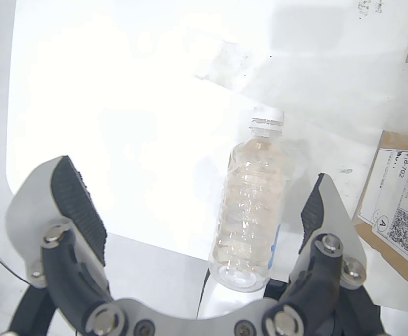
### Please compare the point at (114, 220) and the desk seen at (110, 49) and say which is nearer to the camera.
The desk seen at (110, 49).

### Identify whichever of the point at (139, 223) and the point at (405, 176) lies farther from the camera.
The point at (139, 223).

### I'd like the distance from the camera to the point at (296, 255).
28.3 centimeters.

### Of the point at (390, 197) and the point at (280, 48), which sits deeper in the scene?
The point at (280, 48).

### Estimate depth: the point at (309, 52).
24.1 centimeters.

### Find the real distance, not the image one, between the desk seen at (110, 49) and the point at (390, 197).
32.7 centimeters.

### Could you tell me how far apart the point at (114, 220) and the point at (139, 223) really are?
3.6 centimeters.

